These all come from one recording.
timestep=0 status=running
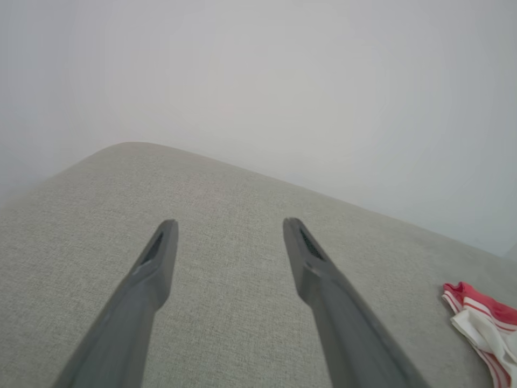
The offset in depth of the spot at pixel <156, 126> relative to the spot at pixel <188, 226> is 306 mm.
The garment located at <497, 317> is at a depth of 323 mm.
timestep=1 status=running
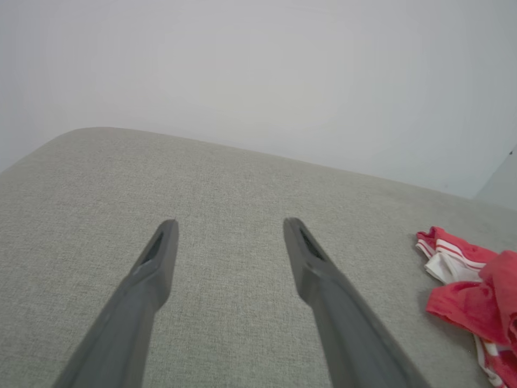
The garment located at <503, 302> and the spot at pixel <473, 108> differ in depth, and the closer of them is the garment located at <503, 302>.
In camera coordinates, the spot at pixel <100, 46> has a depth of 490 mm.
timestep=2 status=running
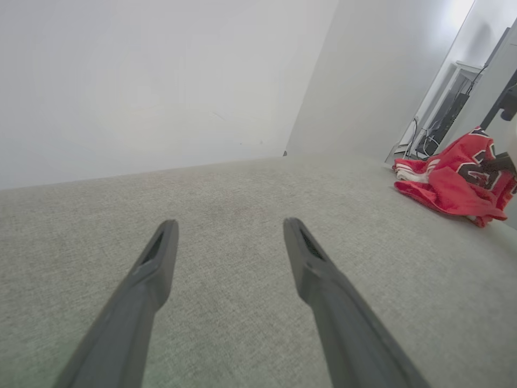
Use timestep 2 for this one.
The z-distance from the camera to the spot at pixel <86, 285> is 137 mm.
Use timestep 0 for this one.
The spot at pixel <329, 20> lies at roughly 490 mm from the camera.
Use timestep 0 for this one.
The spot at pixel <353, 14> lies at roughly 483 mm from the camera.
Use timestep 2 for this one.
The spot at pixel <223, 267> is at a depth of 175 mm.
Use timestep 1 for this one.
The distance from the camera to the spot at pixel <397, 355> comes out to 56 mm.
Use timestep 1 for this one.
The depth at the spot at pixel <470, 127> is 674 mm.
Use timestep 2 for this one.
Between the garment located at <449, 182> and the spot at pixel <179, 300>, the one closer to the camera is the spot at pixel <179, 300>.
